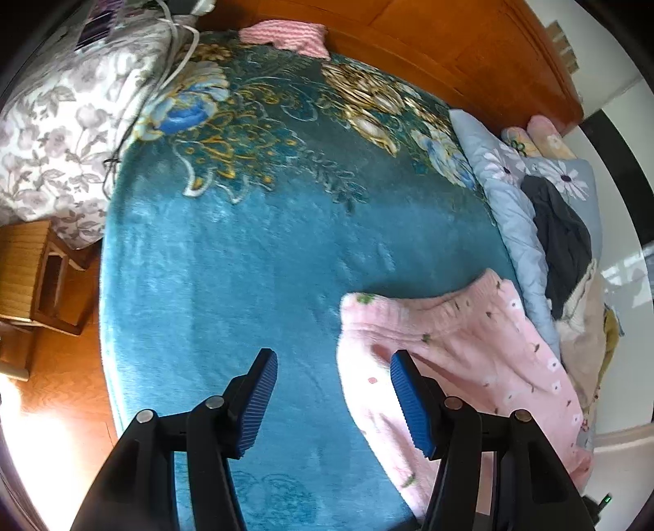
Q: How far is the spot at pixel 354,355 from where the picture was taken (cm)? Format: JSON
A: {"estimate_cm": 18.6}
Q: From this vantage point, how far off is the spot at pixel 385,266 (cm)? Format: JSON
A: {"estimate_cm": 27.1}
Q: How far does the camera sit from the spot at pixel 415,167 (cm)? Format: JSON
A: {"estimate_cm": 38.5}
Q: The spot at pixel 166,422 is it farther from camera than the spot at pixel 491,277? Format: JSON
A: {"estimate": false}
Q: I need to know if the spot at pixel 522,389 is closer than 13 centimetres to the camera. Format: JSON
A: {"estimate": false}
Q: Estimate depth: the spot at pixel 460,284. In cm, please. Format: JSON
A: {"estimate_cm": 32.8}
